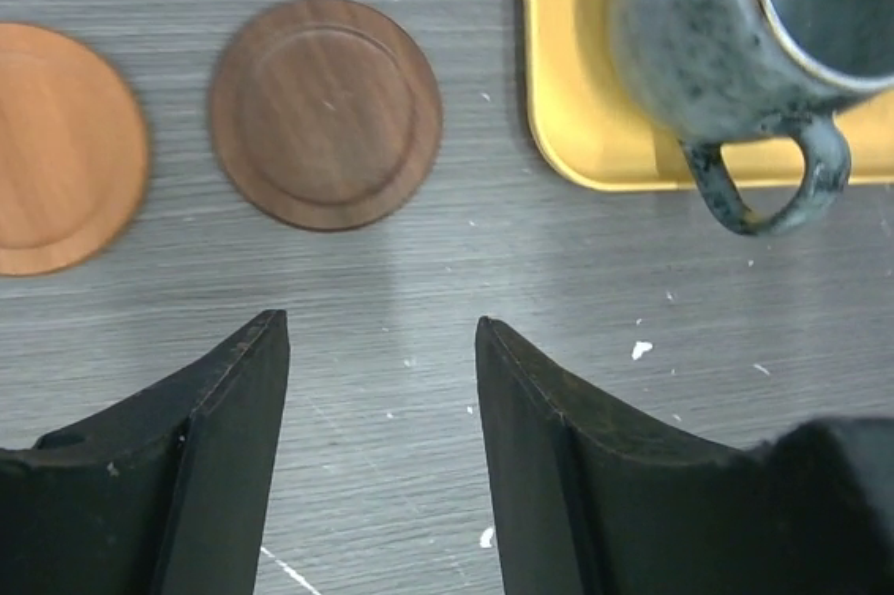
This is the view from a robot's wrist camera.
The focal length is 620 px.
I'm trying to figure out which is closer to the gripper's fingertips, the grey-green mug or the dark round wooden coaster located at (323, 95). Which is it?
the dark round wooden coaster

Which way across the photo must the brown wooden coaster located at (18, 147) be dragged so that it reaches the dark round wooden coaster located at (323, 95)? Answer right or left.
right

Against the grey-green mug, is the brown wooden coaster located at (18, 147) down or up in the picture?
down

